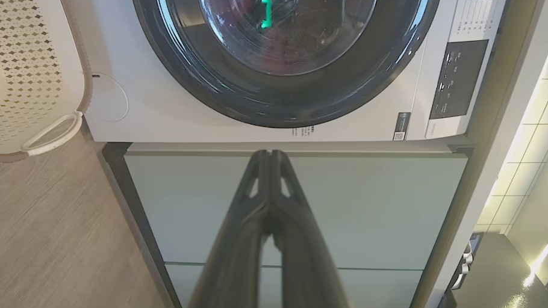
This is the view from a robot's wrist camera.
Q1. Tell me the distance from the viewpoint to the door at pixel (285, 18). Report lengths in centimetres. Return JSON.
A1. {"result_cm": 50.4}

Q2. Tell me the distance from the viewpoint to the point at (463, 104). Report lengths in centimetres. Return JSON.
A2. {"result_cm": 56.6}

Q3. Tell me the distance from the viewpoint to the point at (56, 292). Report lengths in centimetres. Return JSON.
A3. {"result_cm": 63.4}

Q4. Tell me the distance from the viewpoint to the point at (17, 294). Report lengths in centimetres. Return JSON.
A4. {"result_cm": 54.0}

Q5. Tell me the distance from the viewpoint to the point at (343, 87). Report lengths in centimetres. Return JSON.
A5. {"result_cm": 53.0}

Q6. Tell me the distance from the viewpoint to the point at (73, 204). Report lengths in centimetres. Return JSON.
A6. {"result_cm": 66.8}

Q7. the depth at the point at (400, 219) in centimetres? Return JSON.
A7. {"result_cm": 75.7}

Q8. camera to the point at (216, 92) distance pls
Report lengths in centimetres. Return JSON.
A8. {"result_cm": 53.3}

